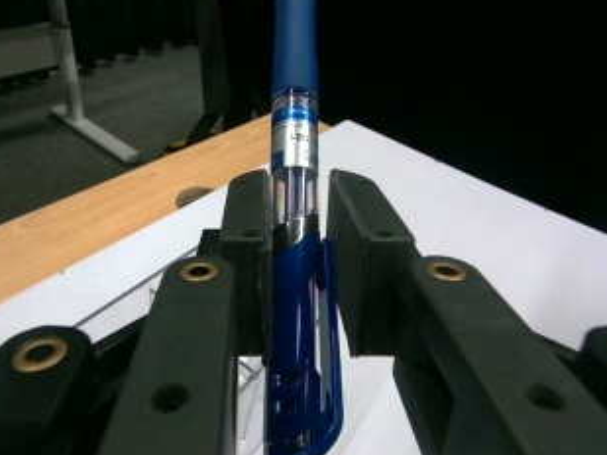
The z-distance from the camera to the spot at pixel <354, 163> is 19 inches.
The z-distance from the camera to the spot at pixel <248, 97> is 58 inches.
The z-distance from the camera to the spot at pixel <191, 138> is 61 inches.
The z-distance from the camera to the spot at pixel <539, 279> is 15 inches.
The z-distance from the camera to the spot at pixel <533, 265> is 15 inches.
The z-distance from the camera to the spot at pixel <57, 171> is 57 inches.
